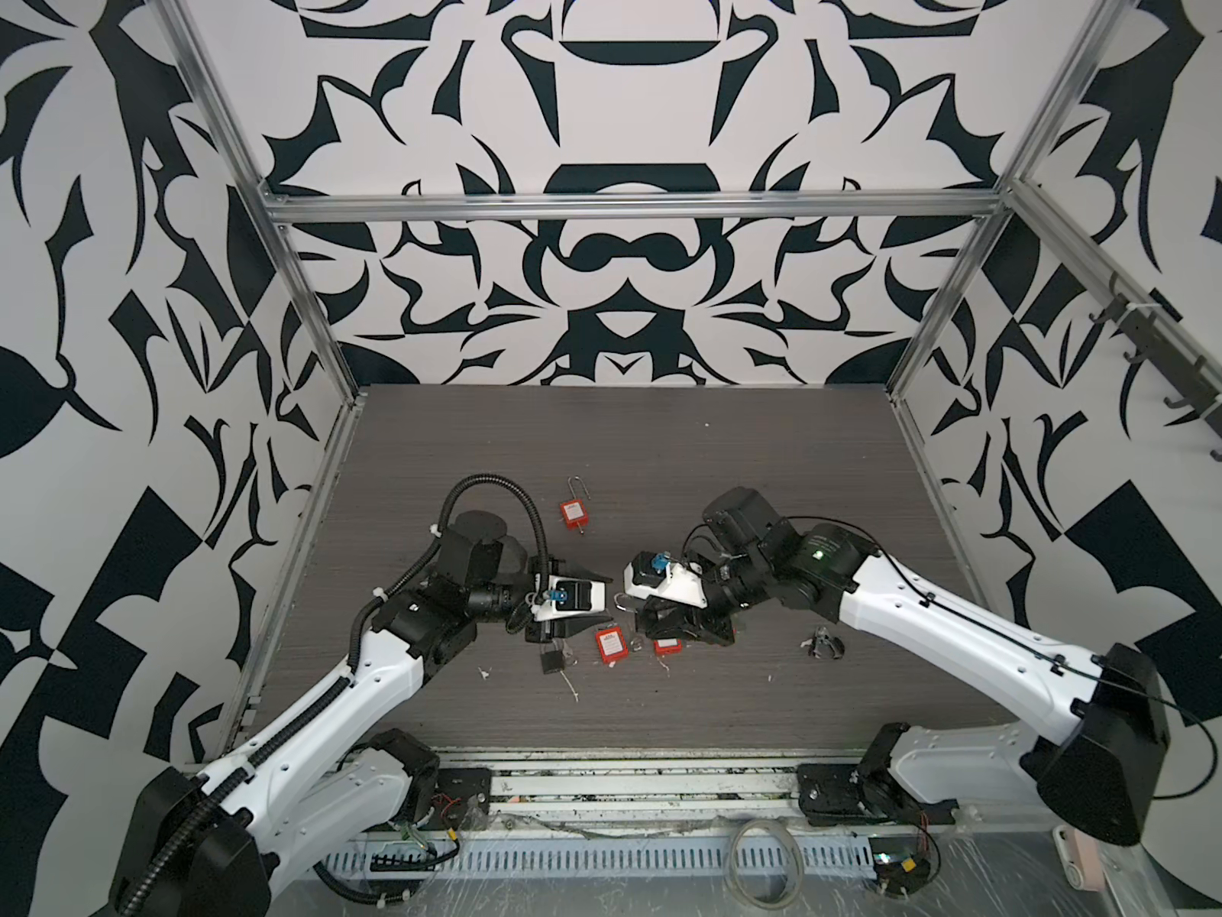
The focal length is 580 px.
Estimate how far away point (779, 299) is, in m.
1.14
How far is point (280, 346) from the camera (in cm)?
104.2
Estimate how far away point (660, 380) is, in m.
1.28
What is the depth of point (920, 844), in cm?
72.3
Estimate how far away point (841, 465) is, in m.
1.14
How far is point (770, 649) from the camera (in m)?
0.88
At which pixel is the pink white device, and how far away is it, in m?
(1081, 853), 0.688 m
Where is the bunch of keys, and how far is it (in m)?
(821, 639), 0.885 m
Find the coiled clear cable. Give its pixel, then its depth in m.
(730, 857), 0.706 m
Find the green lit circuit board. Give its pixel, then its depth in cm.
(900, 863), 71.7 cm
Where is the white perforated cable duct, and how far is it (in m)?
(771, 854), 0.720 m
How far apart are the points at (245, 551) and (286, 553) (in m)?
0.12
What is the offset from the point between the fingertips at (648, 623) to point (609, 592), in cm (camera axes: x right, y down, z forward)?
-5.0, -6.4, -10.3
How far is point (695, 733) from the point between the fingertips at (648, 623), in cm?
21.1
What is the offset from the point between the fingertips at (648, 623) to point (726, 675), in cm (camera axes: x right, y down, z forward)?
12.8, 11.8, 13.4
